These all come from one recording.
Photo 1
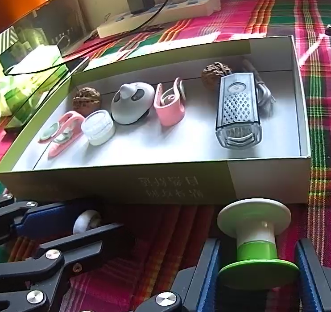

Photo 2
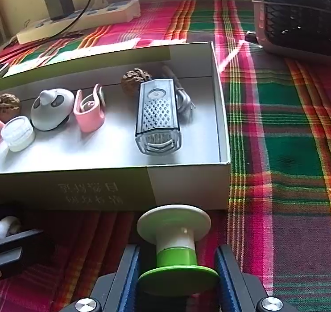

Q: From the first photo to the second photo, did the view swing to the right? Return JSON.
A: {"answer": "yes"}
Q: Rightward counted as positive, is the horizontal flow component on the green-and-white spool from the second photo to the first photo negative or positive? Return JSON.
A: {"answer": "positive"}
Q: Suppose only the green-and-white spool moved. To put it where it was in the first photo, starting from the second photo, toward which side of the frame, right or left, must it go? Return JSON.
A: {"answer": "right"}
